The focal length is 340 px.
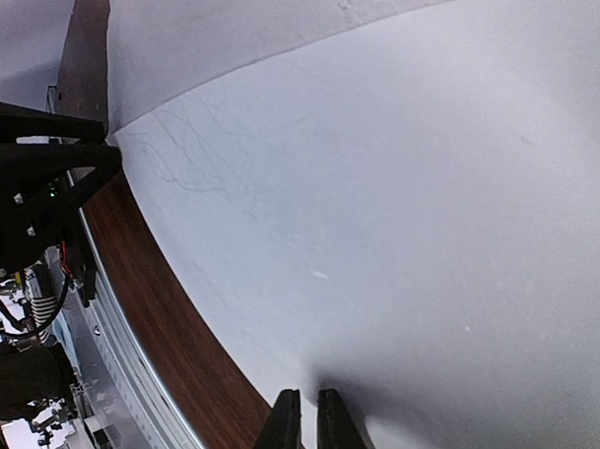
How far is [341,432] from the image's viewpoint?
0.218 ft

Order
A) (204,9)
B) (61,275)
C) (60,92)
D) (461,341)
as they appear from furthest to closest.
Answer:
(61,275)
(60,92)
(204,9)
(461,341)

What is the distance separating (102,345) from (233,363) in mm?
225

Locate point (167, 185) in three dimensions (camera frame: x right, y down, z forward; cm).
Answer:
(-5.8, -1.7, 13.9)

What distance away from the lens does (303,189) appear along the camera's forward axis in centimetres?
8.9

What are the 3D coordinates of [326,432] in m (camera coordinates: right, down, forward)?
(0.006, 0.051, 0.070)

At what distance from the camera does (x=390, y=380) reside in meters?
0.080

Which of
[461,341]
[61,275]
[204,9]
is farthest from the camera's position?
[61,275]

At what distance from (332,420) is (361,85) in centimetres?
8.1

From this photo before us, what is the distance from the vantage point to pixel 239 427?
136 millimetres

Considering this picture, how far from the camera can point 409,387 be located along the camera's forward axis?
77 mm

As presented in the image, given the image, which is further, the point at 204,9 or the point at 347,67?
the point at 204,9

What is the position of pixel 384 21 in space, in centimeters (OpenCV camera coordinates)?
(2.0, -4.8, 6.7)

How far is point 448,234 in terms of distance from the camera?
6.6 centimetres

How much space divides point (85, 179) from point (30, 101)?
363 mm

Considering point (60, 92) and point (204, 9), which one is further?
point (60, 92)

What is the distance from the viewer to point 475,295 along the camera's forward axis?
0.064 m

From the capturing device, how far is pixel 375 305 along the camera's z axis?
80mm

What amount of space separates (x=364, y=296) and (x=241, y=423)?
10.0 centimetres

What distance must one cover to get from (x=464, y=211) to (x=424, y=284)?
19 mm

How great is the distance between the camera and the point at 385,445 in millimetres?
86

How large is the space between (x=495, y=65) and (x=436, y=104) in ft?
0.050
